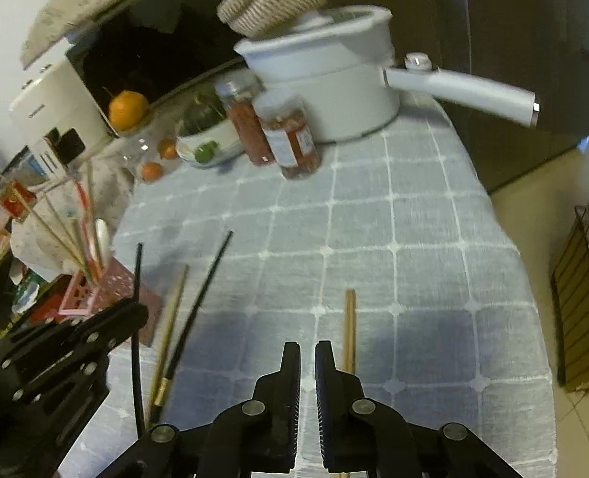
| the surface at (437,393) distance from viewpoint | 18.6cm |
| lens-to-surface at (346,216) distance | 33.5cm |
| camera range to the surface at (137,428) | 22.4cm |
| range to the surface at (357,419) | 6.9cm |
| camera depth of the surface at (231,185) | 44.4cm |
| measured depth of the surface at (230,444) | 5.8cm |
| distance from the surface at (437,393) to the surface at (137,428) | 29.0cm |
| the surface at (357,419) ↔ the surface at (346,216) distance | 28.0cm |
